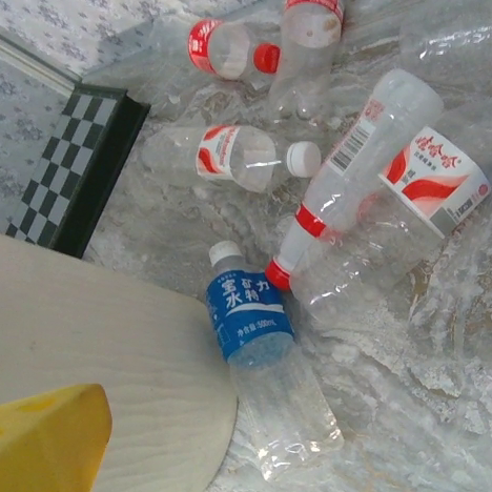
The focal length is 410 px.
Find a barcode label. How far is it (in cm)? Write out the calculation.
Location: (356, 138)
Edges: (336, 167), (366, 125)
Span in pixels = √((366 - 336)² + (167 - 125)²) = 52 px
Real span ≈ 3.9 cm
Distance = focal length · real span / span in pixels = 410 · 3.9 / 52 = 30.8 cm
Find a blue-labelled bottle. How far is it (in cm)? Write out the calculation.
Location: (293, 424)
Edges: (218, 244), (305, 464)
Span in pixels = √((305 - 218)² + (464 - 244)²) = 237 px
Real span ≈ 20.5 cm
Distance = focal length · real span / span in pixels = 410 · 20.5 / 237 = 35.5 cm
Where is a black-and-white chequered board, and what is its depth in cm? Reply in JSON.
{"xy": [86, 115], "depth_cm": 63.0}
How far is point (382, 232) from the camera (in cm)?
31.5
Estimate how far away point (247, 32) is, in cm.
47.3
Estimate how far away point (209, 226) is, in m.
0.470
